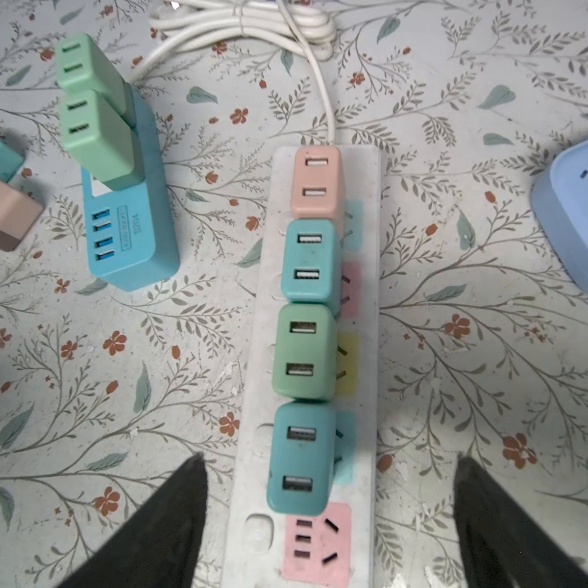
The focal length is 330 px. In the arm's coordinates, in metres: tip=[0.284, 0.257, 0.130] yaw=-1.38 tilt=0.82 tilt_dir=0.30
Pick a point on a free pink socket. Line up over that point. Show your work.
Free pink socket: pixel (317, 543)
Going straight down, the gripper lands at: (345, 445)
Offset right in the picture: about -0.015 m
Offset up in the picture: about -0.043 m
Picture right, in the arm's axes = (cos(yaw), sin(yaw)) = (cos(-1.38), sin(-1.38)) = (0.190, -0.982)
Picture up, in the arm's axes = (-sin(yaw), cos(yaw)) = (0.982, 0.190)
Move = offset right * picture right + offset up * picture up = -0.015 * (0.190, -0.982) + (-0.043) * (0.982, 0.190) = (-0.045, 0.007) m
New position = tip + move = (0.284, 0.257) + (-0.045, 0.007) = (0.239, 0.264) m
Length of the move = sqrt((-0.045)^2 + 0.007^2) = 0.046 m
Lined up before the move (within 0.02 m)? 0.046 >= 0.02, so no
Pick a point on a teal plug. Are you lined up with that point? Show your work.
Teal plug: pixel (302, 458)
Going straight down, the gripper lands at: (345, 445)
Offset right in the picture: about -0.017 m
Offset up in the picture: about -0.002 m
Picture right, in the arm's axes = (cos(yaw), sin(yaw)) = (cos(-1.38), sin(-1.38)) = (0.190, -0.982)
Picture up, in the arm's axes = (-sin(yaw), cos(yaw)) = (0.982, 0.190)
Move = offset right * picture right + offset up * picture up = -0.017 * (0.190, -0.982) + (-0.002) * (0.982, 0.190) = (-0.005, 0.016) m
New position = tip + move = (0.284, 0.257) + (-0.005, 0.016) = (0.279, 0.273) m
Length of the move = sqrt((-0.005)^2 + 0.016^2) = 0.017 m
Lined up (within 0.02 m)? 0.017 < 0.02, so yes
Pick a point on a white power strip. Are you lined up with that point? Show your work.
White power strip: pixel (256, 403)
Going straight down, the gripper lands at: (345, 445)
Offset right in the picture: about -0.052 m
Offset up in the picture: about 0.021 m
Picture right, in the arm's axes = (cos(yaw), sin(yaw)) = (cos(-1.38), sin(-1.38)) = (0.190, -0.982)
Picture up, in the arm's axes = (-sin(yaw), cos(yaw)) = (0.982, 0.190)
Move = offset right * picture right + offset up * picture up = -0.052 * (0.190, -0.982) + 0.021 * (0.982, 0.190) = (0.011, 0.055) m
New position = tip + move = (0.284, 0.257) + (0.011, 0.055) = (0.295, 0.312) m
Length of the move = sqrt(0.011^2 + 0.055^2) = 0.056 m
Lined up (within 0.02 m)? 0.056 >= 0.02, so no
